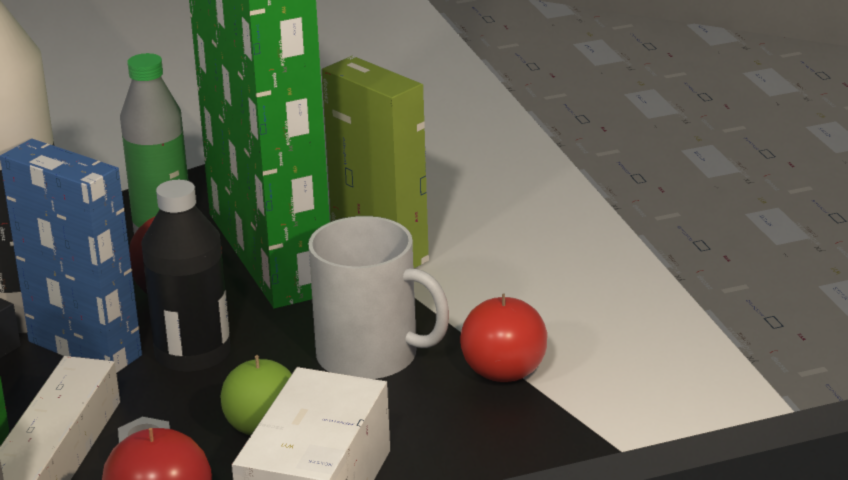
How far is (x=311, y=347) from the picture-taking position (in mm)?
1575

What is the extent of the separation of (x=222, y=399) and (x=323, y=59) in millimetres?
698

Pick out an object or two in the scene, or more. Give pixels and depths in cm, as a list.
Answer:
- box (71, 252): 150.6 cm
- bottle (150, 136): 167.3 cm

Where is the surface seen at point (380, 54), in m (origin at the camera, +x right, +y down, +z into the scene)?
(-0.047, -0.202, 2.080)

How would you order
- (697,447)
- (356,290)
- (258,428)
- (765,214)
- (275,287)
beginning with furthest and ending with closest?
(765,214), (275,287), (356,290), (258,428), (697,447)

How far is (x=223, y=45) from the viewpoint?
1590 mm

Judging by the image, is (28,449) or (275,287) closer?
(28,449)

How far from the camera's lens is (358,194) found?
166.5cm

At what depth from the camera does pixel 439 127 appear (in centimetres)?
192.3

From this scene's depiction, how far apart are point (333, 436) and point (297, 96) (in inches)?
12.55

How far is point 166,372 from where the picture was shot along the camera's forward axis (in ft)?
5.08

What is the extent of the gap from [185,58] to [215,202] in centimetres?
38.8

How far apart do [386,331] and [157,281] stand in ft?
0.61

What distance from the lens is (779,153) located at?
12.105 feet

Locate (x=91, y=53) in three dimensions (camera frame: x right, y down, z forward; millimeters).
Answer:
(-367, -206, 2105)

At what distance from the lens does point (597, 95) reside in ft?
12.91

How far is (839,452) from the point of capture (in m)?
0.79

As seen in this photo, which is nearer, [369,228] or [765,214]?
[369,228]
